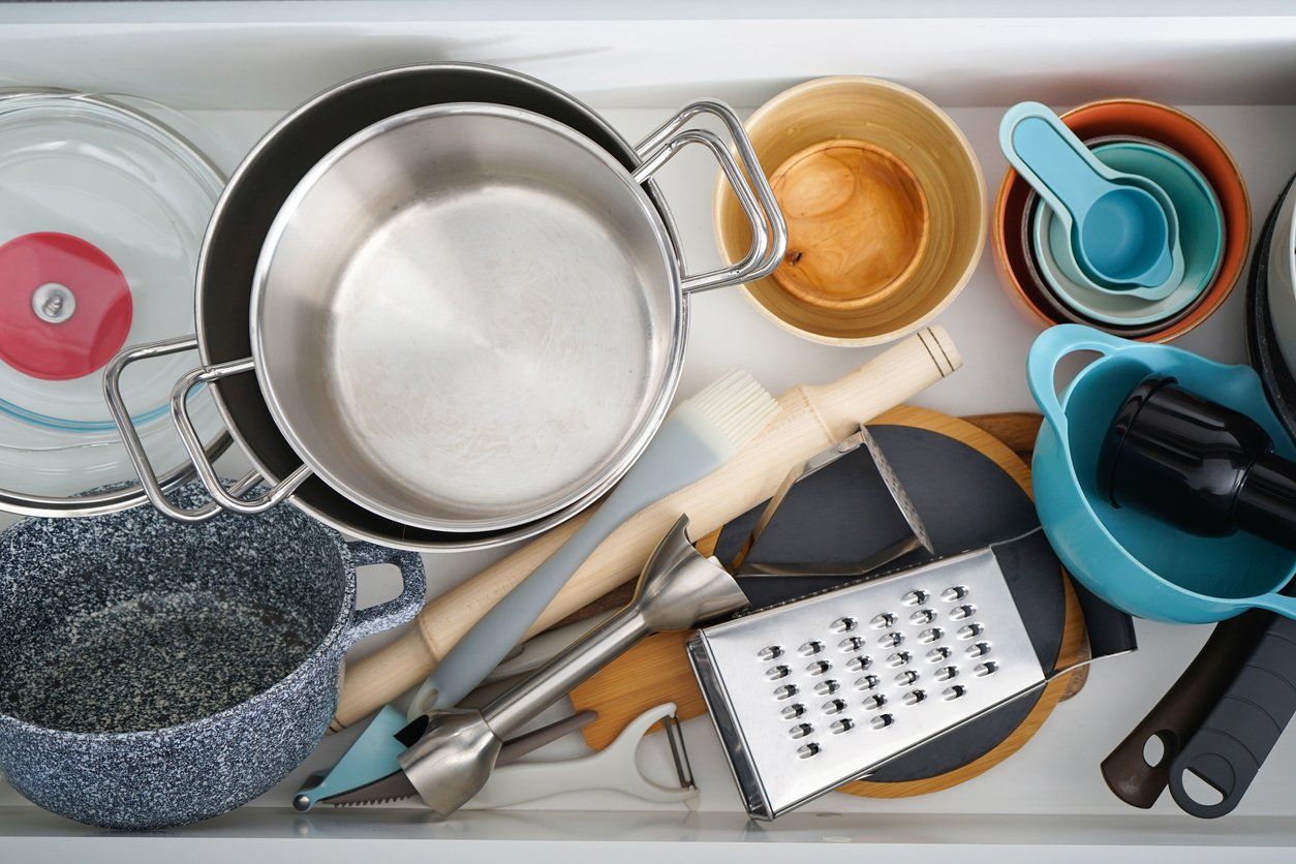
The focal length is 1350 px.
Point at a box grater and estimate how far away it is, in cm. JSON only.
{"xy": [865, 674], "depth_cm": 67.9}
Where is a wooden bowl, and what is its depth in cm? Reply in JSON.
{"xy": [929, 173], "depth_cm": 71.9}
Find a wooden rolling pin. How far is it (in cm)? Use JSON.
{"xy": [647, 529], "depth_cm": 70.5}
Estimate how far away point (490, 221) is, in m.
0.70
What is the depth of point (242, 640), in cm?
71.2
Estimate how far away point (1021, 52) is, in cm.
67.0
